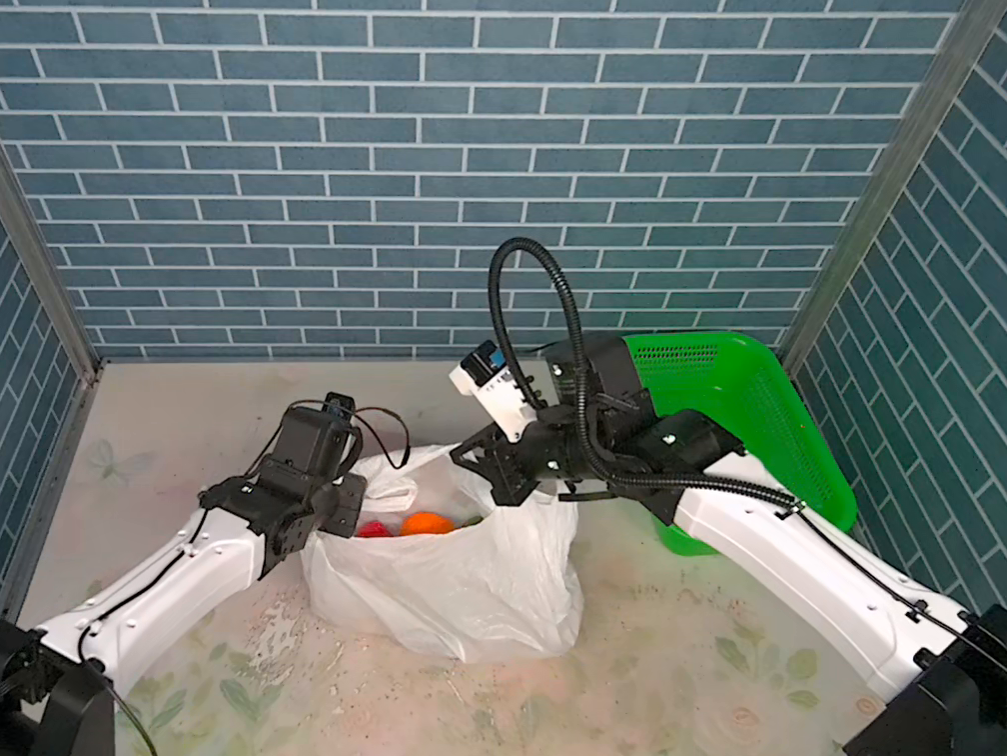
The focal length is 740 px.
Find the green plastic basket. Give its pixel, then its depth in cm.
(796, 453), 104.3 cm
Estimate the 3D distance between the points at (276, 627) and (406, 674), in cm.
17.6
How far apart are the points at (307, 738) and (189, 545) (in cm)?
40.8
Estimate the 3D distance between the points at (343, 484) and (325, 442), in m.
0.119
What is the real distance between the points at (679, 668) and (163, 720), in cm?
62.3
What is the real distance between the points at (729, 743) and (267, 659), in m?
0.558
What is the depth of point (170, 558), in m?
0.541
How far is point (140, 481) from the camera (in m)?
1.086
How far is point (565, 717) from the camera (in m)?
0.867
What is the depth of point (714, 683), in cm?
89.7
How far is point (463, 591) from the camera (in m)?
0.836
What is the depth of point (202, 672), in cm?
90.4
